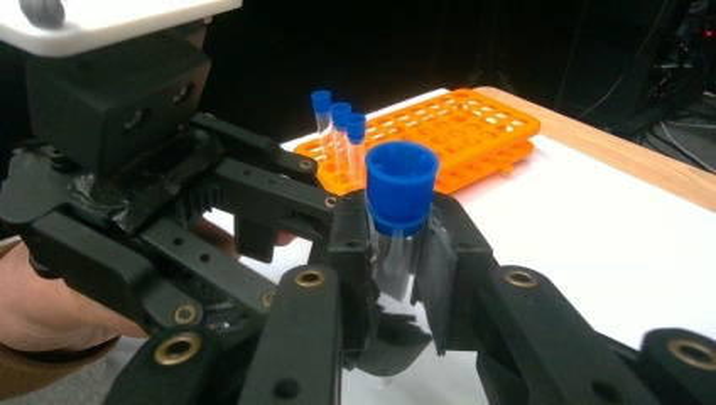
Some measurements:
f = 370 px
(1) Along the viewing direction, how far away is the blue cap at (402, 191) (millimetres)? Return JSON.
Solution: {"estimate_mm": 73}
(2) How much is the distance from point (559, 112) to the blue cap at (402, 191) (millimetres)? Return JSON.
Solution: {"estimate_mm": 1617}
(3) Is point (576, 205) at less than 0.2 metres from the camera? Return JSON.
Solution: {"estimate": false}
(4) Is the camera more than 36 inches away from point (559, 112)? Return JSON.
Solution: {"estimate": true}
